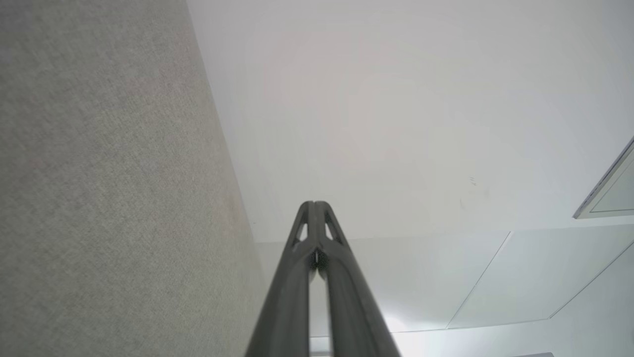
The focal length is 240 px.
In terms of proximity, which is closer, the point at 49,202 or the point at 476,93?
the point at 49,202

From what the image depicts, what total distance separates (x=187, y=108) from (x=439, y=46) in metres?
0.473

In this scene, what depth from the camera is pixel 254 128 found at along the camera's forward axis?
619 mm

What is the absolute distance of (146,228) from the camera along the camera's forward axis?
8.08 inches

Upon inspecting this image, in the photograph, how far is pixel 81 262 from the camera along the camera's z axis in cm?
14.6

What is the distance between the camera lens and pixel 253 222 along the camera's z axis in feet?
2.702

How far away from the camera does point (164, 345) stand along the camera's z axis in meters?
0.223

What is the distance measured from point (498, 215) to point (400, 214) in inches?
11.91

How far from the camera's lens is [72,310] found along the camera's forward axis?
0.140 metres

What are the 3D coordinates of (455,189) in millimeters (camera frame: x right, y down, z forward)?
(398, 51, 692)

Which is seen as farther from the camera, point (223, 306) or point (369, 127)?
point (369, 127)

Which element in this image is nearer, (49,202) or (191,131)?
(49,202)

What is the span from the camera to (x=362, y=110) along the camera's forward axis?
1.926 feet

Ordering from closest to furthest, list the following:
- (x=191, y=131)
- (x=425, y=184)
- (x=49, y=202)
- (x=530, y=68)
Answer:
(x=49, y=202) → (x=191, y=131) → (x=530, y=68) → (x=425, y=184)

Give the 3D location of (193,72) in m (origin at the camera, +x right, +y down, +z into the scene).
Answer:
(-0.159, -0.128, 0.311)

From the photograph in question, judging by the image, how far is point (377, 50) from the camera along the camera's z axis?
1.652ft

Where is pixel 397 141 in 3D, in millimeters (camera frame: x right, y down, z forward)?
(208, -76, 620)

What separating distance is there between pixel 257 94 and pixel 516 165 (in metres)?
0.695

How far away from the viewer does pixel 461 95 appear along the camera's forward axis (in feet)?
1.728

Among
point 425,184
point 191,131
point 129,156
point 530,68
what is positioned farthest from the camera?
point 425,184

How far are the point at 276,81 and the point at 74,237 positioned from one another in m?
0.482

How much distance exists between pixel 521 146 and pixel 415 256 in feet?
1.681

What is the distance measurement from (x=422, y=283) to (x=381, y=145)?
2.351ft
